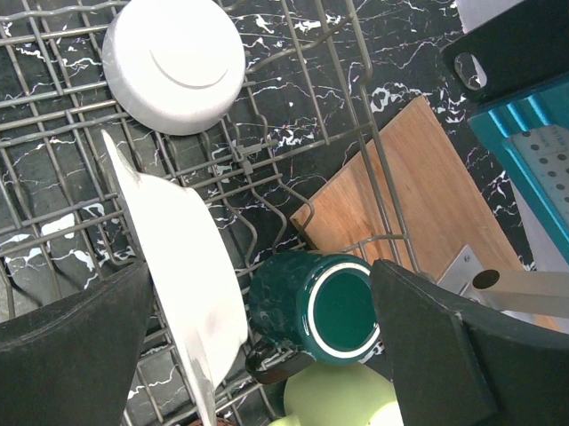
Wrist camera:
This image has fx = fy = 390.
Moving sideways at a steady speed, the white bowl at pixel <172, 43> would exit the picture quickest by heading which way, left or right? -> Left
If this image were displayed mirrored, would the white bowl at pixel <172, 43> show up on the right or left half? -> Right
